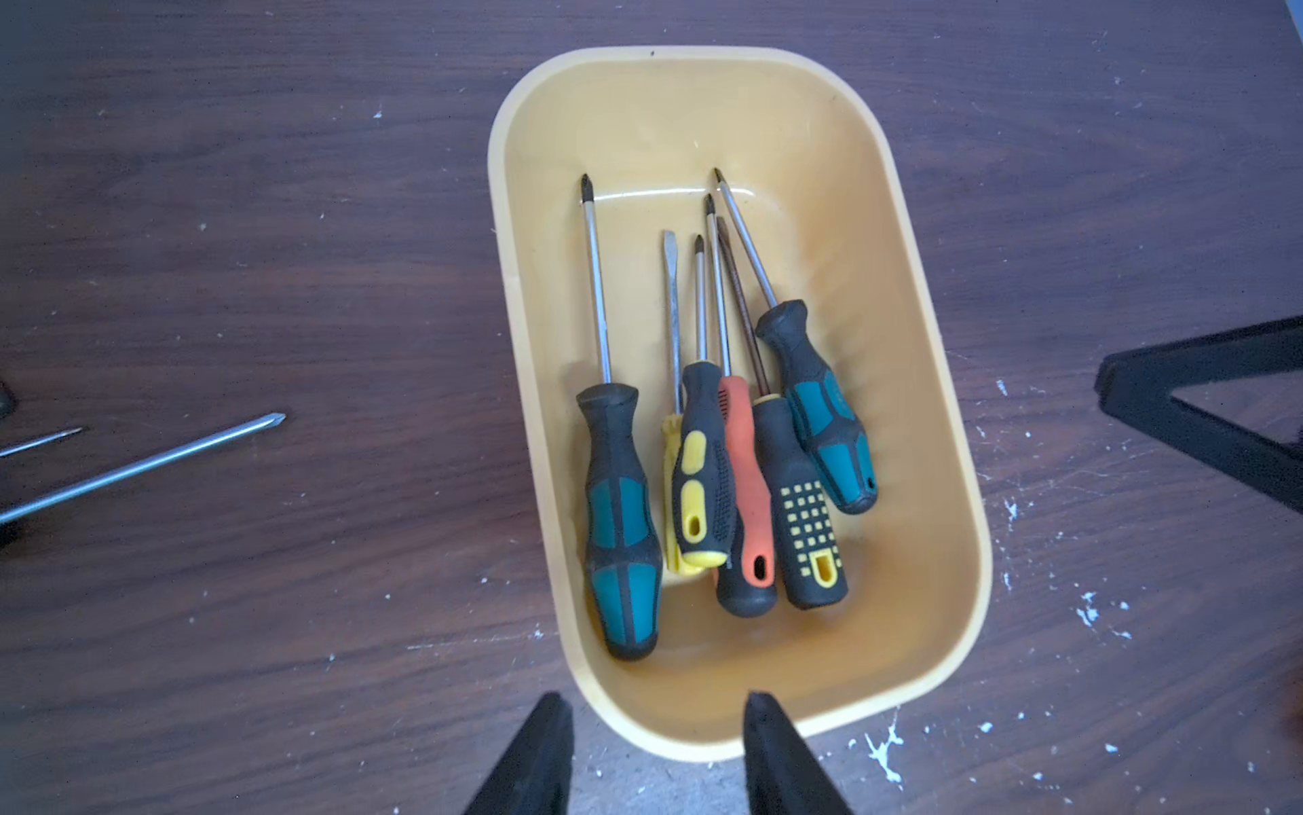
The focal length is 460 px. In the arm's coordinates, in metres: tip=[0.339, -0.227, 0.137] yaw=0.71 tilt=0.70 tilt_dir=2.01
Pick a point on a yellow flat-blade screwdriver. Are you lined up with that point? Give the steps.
Yellow flat-blade screwdriver: pixel (807, 553)
Spot straight below the gripper: (603, 621)
Offset right in the image ~ 0.088 m
Offset up in the image ~ 0.024 m
Image right, in the arm's axes = (cos(yaw), sin(yaw)) = (cos(0.71), sin(0.71)) = (0.758, 0.652)
Image up, in the arm's axes = (-sin(yaw), cos(yaw)) = (-0.652, 0.758)
Move = offset right * image right + offset up * image up = 0.088 * (0.758, 0.652) + 0.024 * (-0.652, 0.758) = (0.051, 0.076) m
Target = tip + move = (0.339, -0.227) + (0.051, 0.076) = (0.390, -0.151) m
Length of the move = sqrt(0.051**2 + 0.076**2) = 0.092 m
Lined up (within 0.02 m)? 0.092 >= 0.02, so no
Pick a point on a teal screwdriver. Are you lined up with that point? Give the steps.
Teal screwdriver: pixel (621, 553)
Spot straight below the gripper: (603, 621)
Offset right in the image ~ 0.006 m
Offset up in the image ~ 0.025 m
Image right, in the arm's axes = (cos(yaw), sin(yaw)) = (cos(0.71), sin(0.71)) = (0.758, 0.652)
Image up, in the arm's axes = (-sin(yaw), cos(yaw)) = (-0.652, 0.758)
Move = offset right * image right + offset up * image up = 0.006 * (0.758, 0.652) + 0.025 * (-0.652, 0.758) = (-0.012, 0.023) m
Target = tip + move = (0.339, -0.227) + (-0.012, 0.023) = (0.327, -0.204) m
Length of the move = sqrt((-0.012)**2 + 0.023**2) = 0.026 m
Lined up (within 0.02 m)? 0.026 >= 0.02, so no
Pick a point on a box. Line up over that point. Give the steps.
Box: pixel (640, 117)
Spot straight below the gripper: (603, 621)
Offset right in the image ~ 0.011 m
Offset up in the image ~ 0.207 m
Image right, in the arm's axes = (cos(yaw), sin(yaw)) = (cos(0.71), sin(0.71)) = (0.758, 0.652)
Image up, in the arm's axes = (-sin(yaw), cos(yaw)) = (-0.652, 0.758)
Move = offset right * image right + offset up * image up = 0.011 * (0.758, 0.652) + 0.207 * (-0.652, 0.758) = (-0.127, 0.164) m
Target = tip + move = (0.339, -0.227) + (-0.127, 0.164) = (0.212, -0.063) m
Length of the move = sqrt((-0.127)**2 + 0.164**2) = 0.207 m
Lined up to begin with (within 0.02 m)? 0.207 >= 0.02, so no
